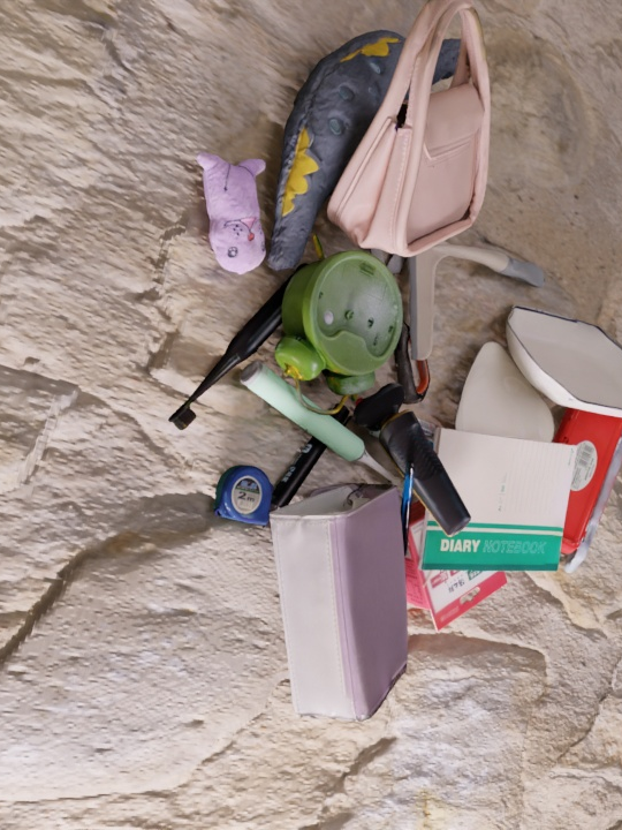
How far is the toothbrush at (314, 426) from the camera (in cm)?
102.8
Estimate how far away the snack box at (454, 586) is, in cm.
115.0
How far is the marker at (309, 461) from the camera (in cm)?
103.7
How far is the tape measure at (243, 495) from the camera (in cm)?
97.9
